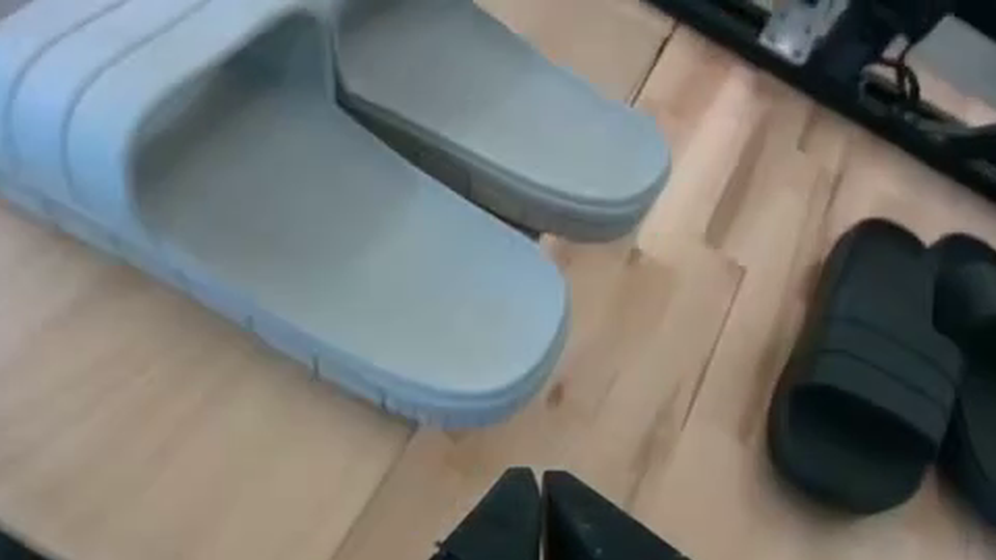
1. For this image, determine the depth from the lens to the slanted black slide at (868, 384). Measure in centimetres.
47.0 centimetres
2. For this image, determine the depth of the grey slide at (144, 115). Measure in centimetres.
22.1 centimetres
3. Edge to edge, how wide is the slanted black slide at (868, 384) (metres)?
0.116 metres
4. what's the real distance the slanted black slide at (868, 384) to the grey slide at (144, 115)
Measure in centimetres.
46.7 centimetres
